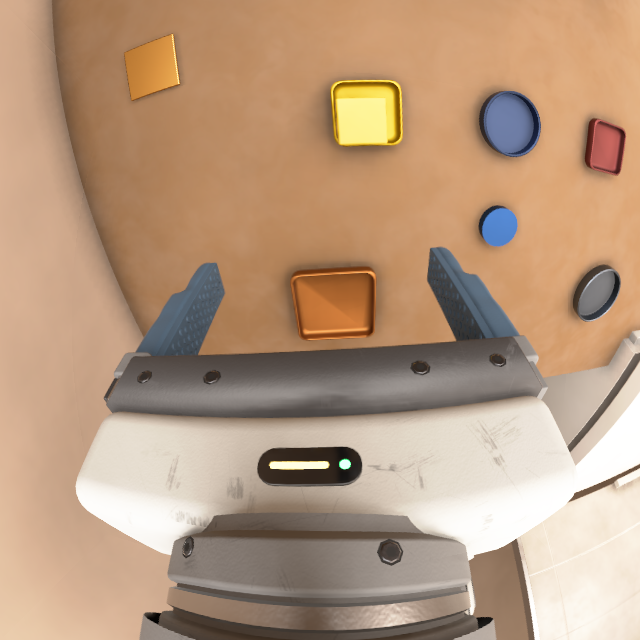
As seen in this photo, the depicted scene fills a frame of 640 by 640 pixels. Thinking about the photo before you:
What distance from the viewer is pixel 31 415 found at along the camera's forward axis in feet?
0.625

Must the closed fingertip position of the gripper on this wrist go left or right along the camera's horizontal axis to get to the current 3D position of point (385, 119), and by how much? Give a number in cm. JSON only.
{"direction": "right", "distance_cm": 5.0}

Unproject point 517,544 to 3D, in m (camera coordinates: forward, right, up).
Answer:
(0.592, 0.541, -0.615)

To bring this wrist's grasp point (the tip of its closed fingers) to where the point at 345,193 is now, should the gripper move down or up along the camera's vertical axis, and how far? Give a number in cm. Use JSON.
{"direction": "up", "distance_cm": 9.3}

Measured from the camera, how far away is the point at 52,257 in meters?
0.230

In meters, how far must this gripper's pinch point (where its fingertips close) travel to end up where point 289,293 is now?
0.194

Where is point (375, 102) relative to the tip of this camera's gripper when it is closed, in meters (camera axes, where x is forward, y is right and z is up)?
(0.041, 0.041, 0.143)

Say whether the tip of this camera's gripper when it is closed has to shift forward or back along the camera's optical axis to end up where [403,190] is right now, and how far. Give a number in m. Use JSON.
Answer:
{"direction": "forward", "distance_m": 0.116}

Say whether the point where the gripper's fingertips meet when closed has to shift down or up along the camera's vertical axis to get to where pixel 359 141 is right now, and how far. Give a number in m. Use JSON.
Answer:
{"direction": "up", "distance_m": 0.116}

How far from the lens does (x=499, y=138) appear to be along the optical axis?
9.18 inches

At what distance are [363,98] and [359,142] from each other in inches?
1.46

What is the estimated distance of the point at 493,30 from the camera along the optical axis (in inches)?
6.64

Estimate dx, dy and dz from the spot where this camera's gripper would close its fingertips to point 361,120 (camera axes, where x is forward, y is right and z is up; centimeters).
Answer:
(5.1, 3.1, 13.0)

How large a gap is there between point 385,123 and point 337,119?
0.038 m

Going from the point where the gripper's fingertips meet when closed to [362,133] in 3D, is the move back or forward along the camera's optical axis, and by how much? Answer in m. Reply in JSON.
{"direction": "forward", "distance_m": 0.058}

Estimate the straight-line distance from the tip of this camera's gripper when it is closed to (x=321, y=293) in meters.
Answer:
0.186

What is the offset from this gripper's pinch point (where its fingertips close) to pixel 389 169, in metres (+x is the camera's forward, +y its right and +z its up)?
(0.104, 0.063, 0.113)

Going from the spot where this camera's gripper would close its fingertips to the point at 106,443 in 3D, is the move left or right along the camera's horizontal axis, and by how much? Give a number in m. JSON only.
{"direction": "left", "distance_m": 0.051}

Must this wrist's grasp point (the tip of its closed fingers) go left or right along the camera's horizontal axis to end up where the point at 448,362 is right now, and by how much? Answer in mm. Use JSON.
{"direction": "right", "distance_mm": 29}

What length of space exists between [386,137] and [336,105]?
0.047m
